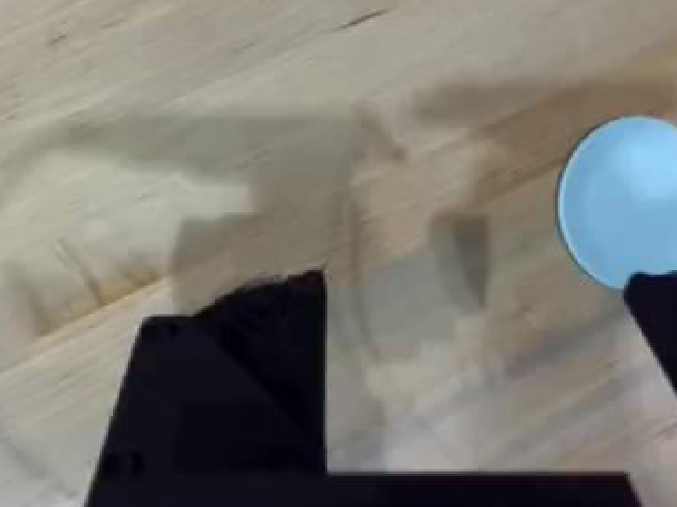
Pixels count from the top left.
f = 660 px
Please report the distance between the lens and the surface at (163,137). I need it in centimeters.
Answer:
It's roughly 38.2 centimeters from the lens.
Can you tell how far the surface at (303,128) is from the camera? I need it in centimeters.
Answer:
Close to 39.9 centimeters.
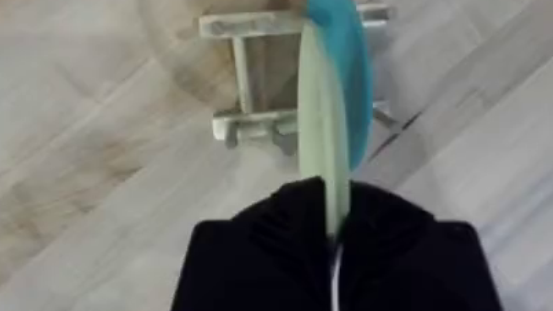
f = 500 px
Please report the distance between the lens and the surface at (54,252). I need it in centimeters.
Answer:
It's roughly 37.7 centimeters from the lens.
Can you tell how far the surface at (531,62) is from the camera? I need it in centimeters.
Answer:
Close to 36.8 centimeters.
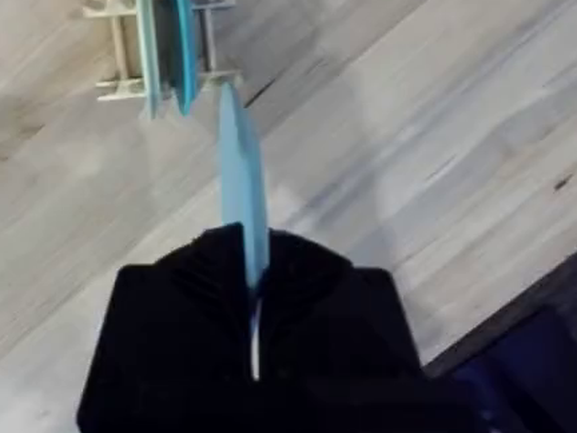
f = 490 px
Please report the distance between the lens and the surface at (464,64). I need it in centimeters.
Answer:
It's roughly 46.3 centimeters from the lens.
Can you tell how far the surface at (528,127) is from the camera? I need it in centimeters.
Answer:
Close to 49.3 centimeters.
